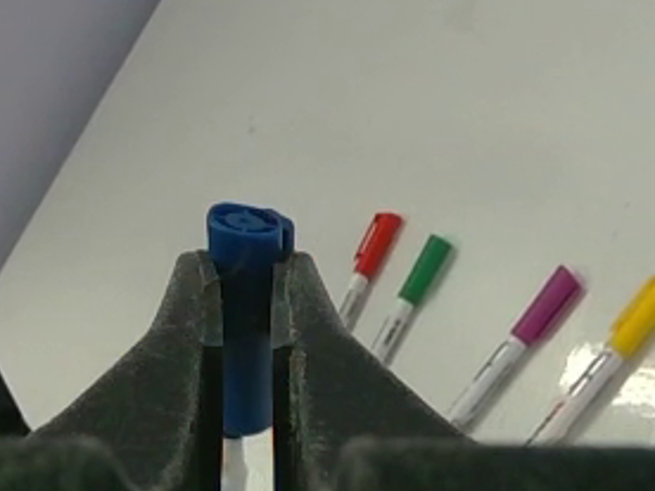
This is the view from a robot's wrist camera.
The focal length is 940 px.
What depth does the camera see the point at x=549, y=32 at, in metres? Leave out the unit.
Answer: 0.555
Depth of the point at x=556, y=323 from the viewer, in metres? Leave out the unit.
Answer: 0.457
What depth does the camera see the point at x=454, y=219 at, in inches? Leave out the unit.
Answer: 20.7
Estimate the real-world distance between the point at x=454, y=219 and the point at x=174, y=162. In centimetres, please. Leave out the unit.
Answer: 27.9
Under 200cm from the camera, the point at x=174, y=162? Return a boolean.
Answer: true
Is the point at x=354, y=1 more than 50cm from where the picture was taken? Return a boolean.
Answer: true
